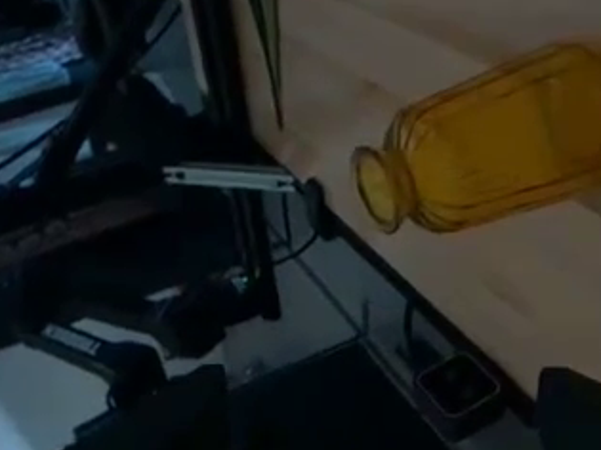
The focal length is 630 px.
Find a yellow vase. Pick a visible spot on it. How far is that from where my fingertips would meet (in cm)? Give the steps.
Where the fingertips would meet: at (390, 389), depth ≈ 10.9 cm
Yellow vase: at (508, 143), depth ≈ 24.0 cm
Forward = object depth - fingertip depth = 24.0 - 10.9 = 13.1 cm
Right of the fingertips ≈ 5.8 cm
Down from the fingertips ≈ -7.2 cm
Distance = √(forward² + right² + down²) = √(13.1² + 5.8² + (-7.2)²) = 16.0 cm
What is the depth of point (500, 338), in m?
0.401
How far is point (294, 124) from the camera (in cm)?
58.2
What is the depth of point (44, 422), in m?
4.206
